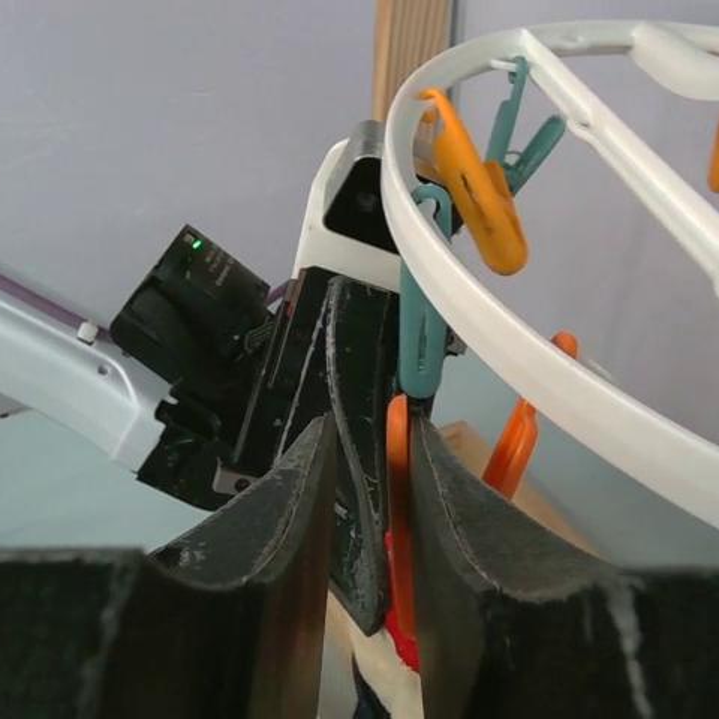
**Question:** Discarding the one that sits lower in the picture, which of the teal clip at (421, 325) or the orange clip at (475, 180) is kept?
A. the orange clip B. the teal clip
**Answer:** A

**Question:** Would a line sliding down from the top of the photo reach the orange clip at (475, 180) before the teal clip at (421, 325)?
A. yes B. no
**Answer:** A

